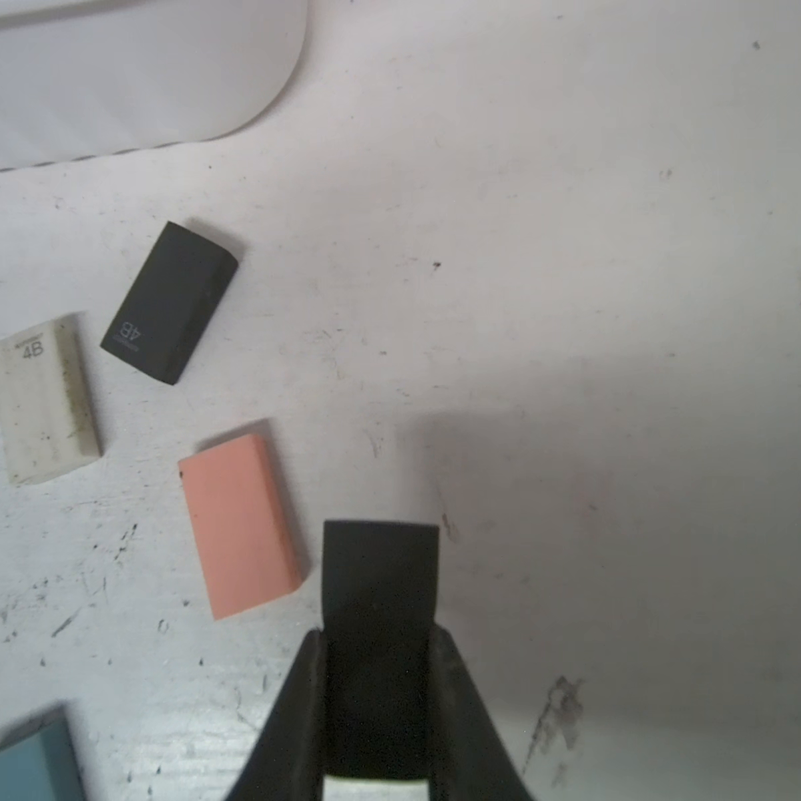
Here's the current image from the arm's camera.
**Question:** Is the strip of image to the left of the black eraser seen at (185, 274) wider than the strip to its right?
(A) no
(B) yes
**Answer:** A

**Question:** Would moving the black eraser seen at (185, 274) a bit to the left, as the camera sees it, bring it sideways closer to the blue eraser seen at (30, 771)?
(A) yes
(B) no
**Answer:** A

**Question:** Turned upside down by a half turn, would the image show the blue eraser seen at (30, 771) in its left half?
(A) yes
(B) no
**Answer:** B

